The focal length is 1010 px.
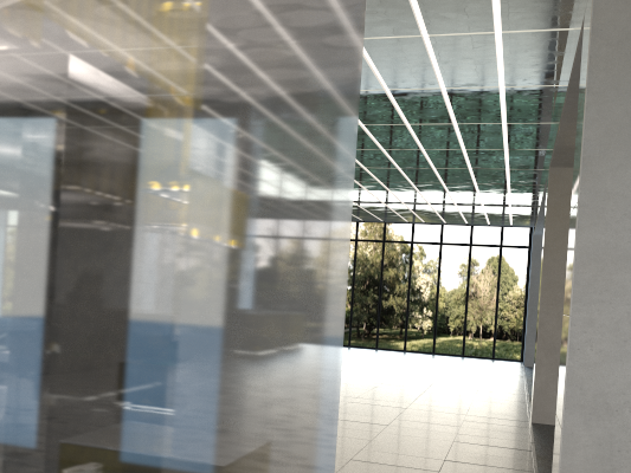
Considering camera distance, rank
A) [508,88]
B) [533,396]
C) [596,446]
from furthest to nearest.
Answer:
[533,396] → [508,88] → [596,446]

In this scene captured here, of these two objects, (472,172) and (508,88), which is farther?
(472,172)

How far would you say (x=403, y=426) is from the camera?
20.5 meters

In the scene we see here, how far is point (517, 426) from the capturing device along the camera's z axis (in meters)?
22.4

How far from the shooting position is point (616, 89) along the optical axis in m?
10.1

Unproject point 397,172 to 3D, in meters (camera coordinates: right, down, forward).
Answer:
(2.08, -1.74, 29.97)

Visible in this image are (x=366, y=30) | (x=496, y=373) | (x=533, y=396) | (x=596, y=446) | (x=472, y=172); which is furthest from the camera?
(x=496, y=373)

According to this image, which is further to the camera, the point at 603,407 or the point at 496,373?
the point at 496,373

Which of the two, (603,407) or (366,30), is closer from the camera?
(603,407)

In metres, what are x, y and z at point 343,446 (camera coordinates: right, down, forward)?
(0.41, 3.36, 16.90)

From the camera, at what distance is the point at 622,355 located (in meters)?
9.90

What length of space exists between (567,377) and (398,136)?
548 inches

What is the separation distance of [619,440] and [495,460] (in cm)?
747

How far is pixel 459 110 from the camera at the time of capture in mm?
20165

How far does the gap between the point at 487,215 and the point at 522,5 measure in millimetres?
31599

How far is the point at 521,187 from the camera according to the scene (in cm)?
3289

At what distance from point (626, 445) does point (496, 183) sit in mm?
22678

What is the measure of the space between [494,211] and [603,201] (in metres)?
31.6

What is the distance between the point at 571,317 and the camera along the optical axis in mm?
9983

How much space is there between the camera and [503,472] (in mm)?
15993

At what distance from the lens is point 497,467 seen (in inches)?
646

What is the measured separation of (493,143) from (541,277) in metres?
3.06

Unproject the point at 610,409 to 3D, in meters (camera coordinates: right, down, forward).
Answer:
(2.42, 1.53, 9.88)
